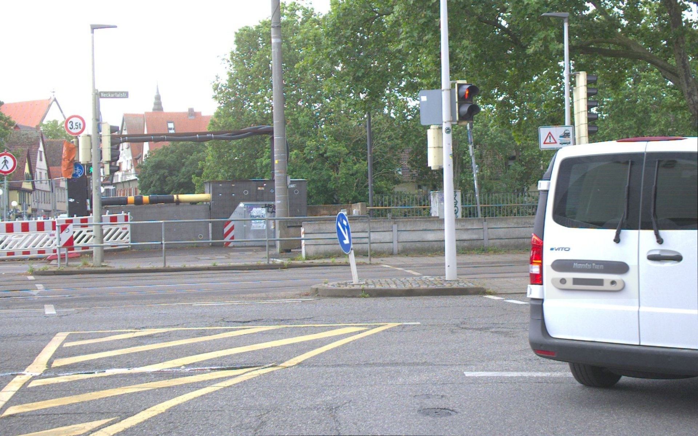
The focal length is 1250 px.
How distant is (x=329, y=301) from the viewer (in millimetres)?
16710

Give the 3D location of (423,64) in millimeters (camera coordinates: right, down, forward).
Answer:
(2120, -4098, 34526)

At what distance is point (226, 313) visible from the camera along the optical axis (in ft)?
51.3

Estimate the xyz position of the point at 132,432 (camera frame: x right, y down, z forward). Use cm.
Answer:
(-138, 140, 802)

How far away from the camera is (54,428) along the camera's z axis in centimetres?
810

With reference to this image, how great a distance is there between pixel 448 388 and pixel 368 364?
59.2 inches

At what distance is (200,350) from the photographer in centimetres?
1191

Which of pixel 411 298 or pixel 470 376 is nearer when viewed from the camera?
pixel 470 376

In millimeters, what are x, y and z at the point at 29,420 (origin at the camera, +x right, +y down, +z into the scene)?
(-2134, 1379, 8373)

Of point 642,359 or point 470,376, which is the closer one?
point 642,359

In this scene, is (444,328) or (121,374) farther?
(444,328)

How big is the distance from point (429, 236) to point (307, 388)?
61.2 ft

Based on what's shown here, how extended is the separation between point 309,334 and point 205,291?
604 cm

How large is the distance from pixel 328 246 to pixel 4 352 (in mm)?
15977

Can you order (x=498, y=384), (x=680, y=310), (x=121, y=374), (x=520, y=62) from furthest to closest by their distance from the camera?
(x=520, y=62) > (x=121, y=374) > (x=498, y=384) > (x=680, y=310)

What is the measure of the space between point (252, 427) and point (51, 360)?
391 centimetres

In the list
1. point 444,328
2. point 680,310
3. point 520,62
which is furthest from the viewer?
point 520,62

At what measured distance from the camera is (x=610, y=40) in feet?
129

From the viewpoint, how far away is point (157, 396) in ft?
30.5

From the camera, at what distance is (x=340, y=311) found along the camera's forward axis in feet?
50.5

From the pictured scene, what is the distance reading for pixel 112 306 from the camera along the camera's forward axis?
1700 cm

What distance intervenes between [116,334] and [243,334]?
139cm

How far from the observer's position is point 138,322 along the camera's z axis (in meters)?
14.7
